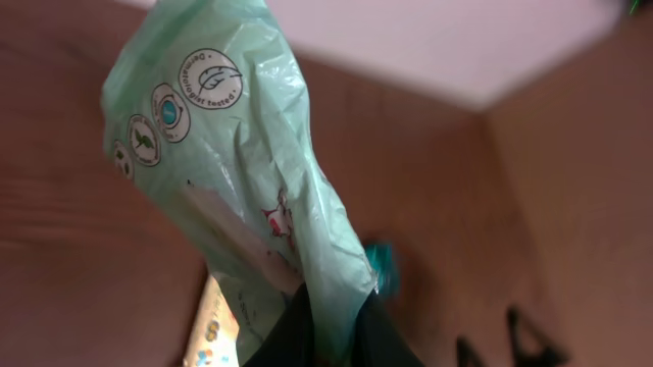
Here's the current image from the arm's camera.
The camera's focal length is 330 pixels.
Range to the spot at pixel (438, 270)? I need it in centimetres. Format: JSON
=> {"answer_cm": 66.3}
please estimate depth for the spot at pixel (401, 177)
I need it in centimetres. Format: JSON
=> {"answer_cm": 70.5}
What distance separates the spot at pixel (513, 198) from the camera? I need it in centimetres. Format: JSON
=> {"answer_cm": 92.9}
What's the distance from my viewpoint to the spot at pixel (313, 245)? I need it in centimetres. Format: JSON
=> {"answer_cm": 7.5}
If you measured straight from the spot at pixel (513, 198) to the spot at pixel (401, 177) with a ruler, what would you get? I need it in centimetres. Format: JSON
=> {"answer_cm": 43.3}
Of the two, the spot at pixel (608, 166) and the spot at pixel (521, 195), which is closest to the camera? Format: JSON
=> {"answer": "spot at pixel (608, 166)"}
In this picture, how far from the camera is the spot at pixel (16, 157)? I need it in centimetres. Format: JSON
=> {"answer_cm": 34.8}
